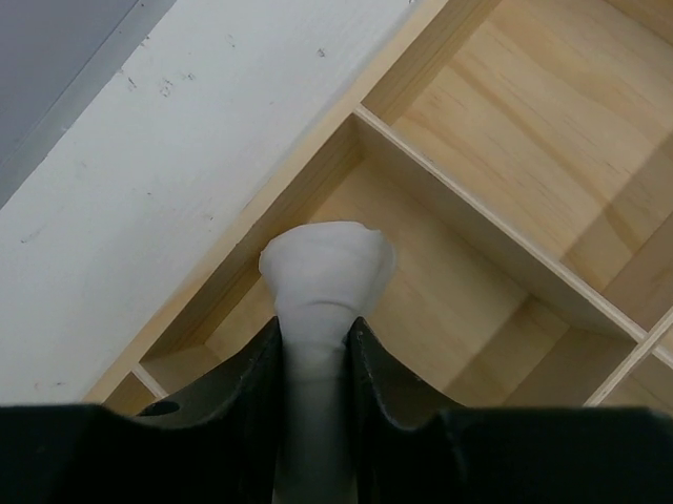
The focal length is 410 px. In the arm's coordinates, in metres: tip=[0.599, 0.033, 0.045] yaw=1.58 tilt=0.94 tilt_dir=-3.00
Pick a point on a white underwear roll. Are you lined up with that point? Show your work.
White underwear roll: pixel (323, 275)
Where the gripper would land if lowered straight down: (320, 322)
Offset right in the image ≈ 0.003 m
Offset up in the image ≈ 0.017 m
Image right, in the arm's axes = (cos(yaw), sin(yaw)) = (cos(1.58), sin(1.58)) = (-0.009, 1.000)
Image up, in the arm's axes = (-sin(yaw), cos(yaw)) = (-1.000, -0.009)
Move = offset right × image right + offset up × image up = 0.003 × (-0.009, 1.000) + 0.017 × (-1.000, -0.009) = (-0.017, 0.003) m
Goal = tip + move = (0.599, 0.033) + (-0.017, 0.003) = (0.582, 0.036) m
Length of the move = √((-0.017)² + 0.003²) = 0.017 m
Lined up (within 0.02 m)? 0.017 < 0.02, so yes
